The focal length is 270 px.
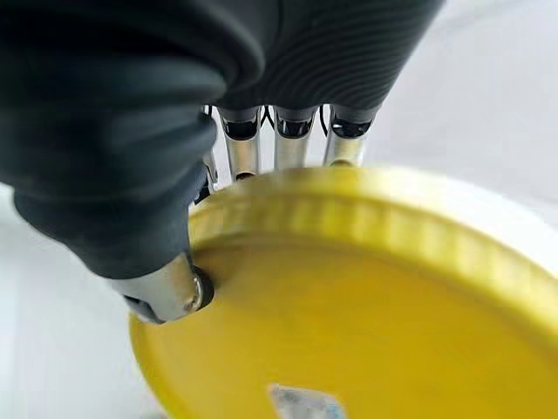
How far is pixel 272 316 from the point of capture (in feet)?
0.42

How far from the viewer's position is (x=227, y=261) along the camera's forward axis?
117 mm

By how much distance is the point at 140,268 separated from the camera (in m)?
0.07

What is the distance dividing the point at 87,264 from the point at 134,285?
1.3 centimetres

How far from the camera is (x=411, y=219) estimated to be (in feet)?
0.29

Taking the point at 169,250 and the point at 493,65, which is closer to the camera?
the point at 169,250

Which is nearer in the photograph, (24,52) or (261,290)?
(24,52)

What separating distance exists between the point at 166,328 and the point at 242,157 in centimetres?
11.1

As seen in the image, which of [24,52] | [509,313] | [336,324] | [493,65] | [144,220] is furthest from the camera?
[493,65]

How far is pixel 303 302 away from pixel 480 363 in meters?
0.07

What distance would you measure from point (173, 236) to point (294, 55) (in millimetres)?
53

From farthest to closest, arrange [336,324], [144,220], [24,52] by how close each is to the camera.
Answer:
[336,324] → [144,220] → [24,52]

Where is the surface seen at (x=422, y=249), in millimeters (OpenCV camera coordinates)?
(48, 8, 85)

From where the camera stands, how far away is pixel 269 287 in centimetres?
11.8

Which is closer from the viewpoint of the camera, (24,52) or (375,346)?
(24,52)

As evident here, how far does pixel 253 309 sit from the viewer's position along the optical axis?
12.9cm

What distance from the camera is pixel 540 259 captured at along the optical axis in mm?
84

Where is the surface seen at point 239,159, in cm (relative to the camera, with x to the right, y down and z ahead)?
(-1.4, -3.3, 13.9)

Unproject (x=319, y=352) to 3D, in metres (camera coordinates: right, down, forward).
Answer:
(0.025, 0.062, 0.133)

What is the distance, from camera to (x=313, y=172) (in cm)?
10.4

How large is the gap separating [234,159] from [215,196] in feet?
0.10

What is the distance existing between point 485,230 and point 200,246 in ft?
0.33

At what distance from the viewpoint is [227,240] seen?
0.10 meters
